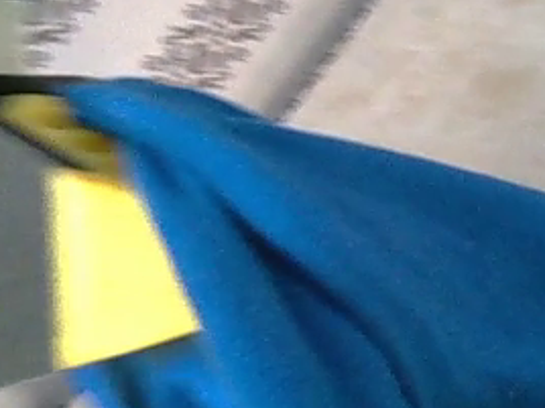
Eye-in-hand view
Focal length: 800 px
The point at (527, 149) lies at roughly 0.476 m from the camera.
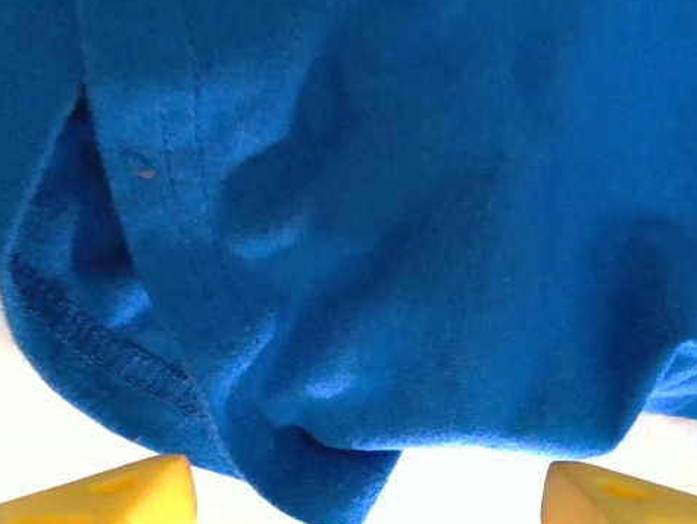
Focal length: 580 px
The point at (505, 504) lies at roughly 0.187 m from the camera.
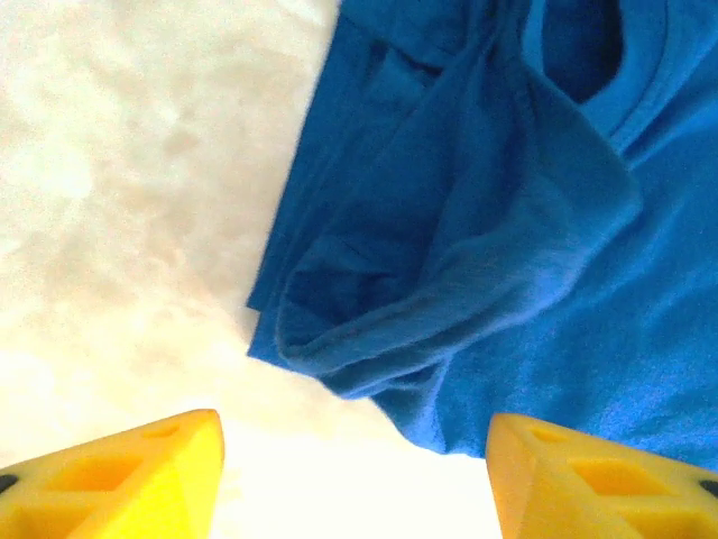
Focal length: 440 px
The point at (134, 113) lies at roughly 0.172 m from the camera.
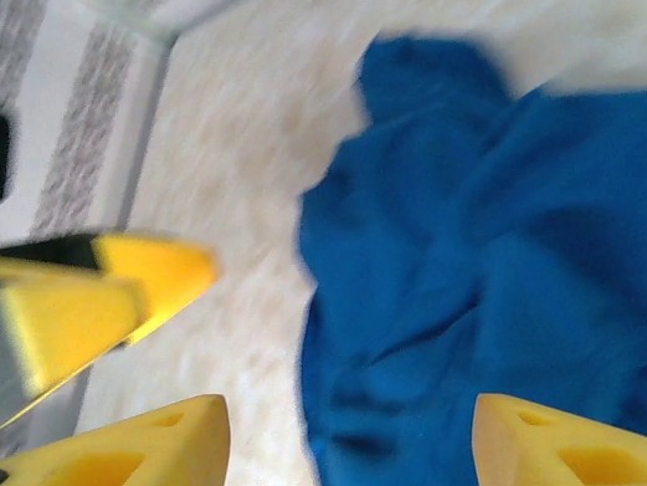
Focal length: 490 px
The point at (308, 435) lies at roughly 0.360 m from the camera.
